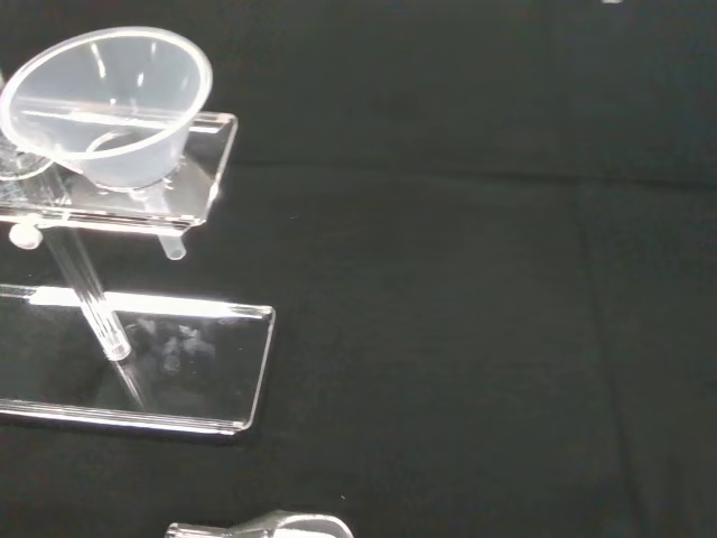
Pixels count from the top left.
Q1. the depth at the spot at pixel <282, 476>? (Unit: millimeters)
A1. I'd say 418 millimeters.

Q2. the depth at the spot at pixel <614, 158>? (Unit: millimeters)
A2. I'd say 610 millimeters.

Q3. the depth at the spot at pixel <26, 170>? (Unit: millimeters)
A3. I'd say 322 millimeters.

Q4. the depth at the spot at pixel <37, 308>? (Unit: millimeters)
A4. I'd say 496 millimeters.

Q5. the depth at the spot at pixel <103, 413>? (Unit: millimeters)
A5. I'd say 443 millimeters.

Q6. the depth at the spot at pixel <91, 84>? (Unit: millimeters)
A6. I'd say 319 millimeters.

